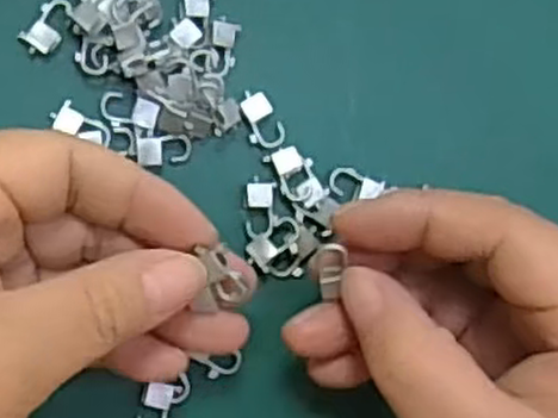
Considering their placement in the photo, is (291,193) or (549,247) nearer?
(549,247)

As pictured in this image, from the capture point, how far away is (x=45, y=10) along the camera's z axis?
249mm

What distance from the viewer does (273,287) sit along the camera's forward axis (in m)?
0.264

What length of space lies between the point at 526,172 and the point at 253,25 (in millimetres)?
97

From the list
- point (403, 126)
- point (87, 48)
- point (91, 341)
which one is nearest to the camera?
point (91, 341)

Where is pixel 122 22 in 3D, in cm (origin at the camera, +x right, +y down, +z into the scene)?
(-4.4, -5.2, 24.8)

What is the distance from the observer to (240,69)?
262 mm

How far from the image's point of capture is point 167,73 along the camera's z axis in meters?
0.253

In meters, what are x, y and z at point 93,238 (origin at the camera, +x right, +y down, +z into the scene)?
(-0.046, 0.007, 0.221)

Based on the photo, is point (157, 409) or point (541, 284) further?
point (157, 409)

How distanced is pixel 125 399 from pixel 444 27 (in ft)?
0.487

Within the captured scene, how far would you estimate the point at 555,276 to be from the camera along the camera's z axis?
0.665 ft

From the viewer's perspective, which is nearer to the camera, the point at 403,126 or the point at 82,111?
the point at 82,111

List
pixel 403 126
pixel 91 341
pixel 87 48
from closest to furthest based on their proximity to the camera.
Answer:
pixel 91 341, pixel 87 48, pixel 403 126

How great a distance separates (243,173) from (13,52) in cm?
7.4

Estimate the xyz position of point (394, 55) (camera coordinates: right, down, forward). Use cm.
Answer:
(3.5, -4.7, 27.7)

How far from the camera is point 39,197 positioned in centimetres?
20.1

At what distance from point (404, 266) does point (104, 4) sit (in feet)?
0.360

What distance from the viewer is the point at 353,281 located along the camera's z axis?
0.226 metres

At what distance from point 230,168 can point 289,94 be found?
0.092 ft

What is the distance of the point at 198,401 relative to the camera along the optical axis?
25.8 cm

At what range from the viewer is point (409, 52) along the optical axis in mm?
279

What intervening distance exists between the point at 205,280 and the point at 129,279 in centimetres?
2.1
